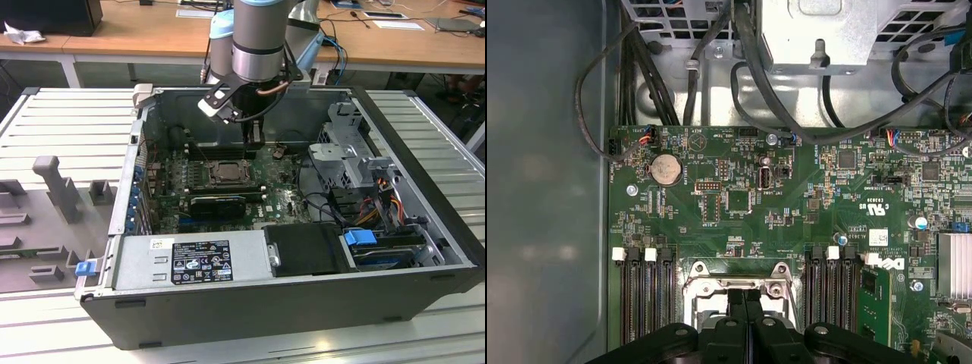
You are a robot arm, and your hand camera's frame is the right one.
Of the case wall near 540,190 and the point at 627,280, nearest the camera position is the case wall near 540,190.
In this image, the depth of the point at 830,146 is roughly 21 cm.
From the viewpoint of this photo, the point at 514,211 is 12 cm away.
The distance from the case wall near 540,190 to the point at 627,280 is 9 cm.
From the look of it, the point at 699,144 is 20 cm from the camera.
distance from the point at 514,211 to the point at 567,58 is roughly 9 cm
The vector from the point at 699,144 to the point at 532,270 has a length of 12 cm.
In camera coordinates, the point at 532,270 has a depth of 13 cm.
